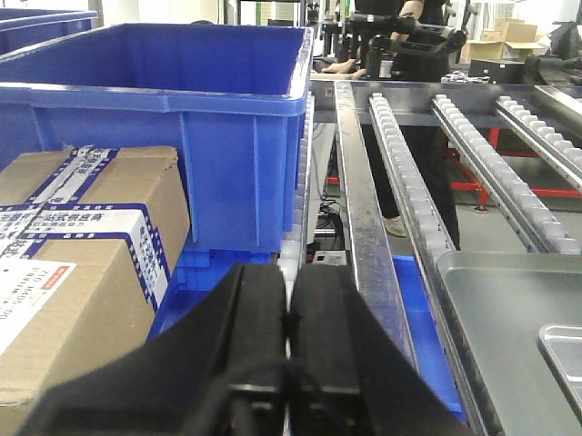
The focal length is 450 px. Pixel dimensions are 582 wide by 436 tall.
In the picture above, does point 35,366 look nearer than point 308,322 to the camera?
No

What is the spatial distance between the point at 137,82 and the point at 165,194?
505 millimetres

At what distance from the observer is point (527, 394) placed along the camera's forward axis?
316 mm

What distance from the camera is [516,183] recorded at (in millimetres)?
650

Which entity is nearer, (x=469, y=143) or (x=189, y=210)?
(x=189, y=210)

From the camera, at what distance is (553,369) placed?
1.112 feet

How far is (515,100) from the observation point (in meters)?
1.00

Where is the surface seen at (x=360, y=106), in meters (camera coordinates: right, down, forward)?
(0.179, -0.206, 1.012)

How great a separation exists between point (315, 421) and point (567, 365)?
1.153 ft

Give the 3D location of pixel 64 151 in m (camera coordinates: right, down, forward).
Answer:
(-0.196, -0.043, 0.409)

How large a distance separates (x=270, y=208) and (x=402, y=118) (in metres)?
0.71

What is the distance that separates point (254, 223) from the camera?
44.4 cm

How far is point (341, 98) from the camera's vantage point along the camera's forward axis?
0.97m

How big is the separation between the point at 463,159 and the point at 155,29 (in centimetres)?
59.3

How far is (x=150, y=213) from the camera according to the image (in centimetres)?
33.8

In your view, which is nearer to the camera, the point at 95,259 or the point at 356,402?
the point at 356,402

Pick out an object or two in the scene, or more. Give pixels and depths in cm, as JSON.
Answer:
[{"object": "tall dark-blue plastic crate", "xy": [186, 119], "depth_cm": 38.5}]

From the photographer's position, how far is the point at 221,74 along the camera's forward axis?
81.5cm
